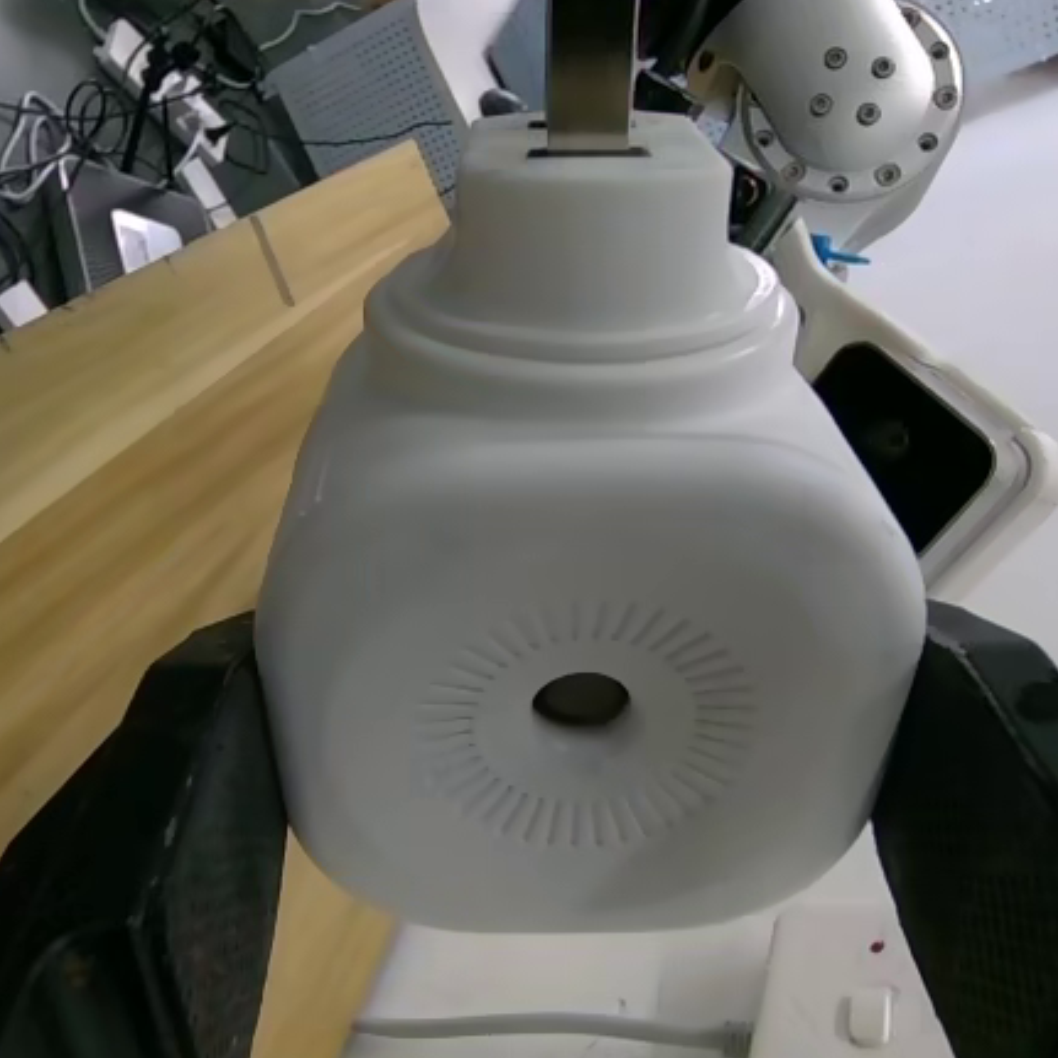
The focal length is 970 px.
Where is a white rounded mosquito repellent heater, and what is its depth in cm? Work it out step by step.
Location: (590, 639)
Opposite edges: (281, 529), (892, 518)
Size in pixels = √((892 - 281)² + (529 - 518)²) = 611 px
True size ≈ 4.9 cm
Depth = focal length · true size / size in pixels = 970 · 4.9 / 611 = 7.8 cm
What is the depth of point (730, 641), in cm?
7.9
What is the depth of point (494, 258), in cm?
7.5
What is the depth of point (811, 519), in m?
0.072
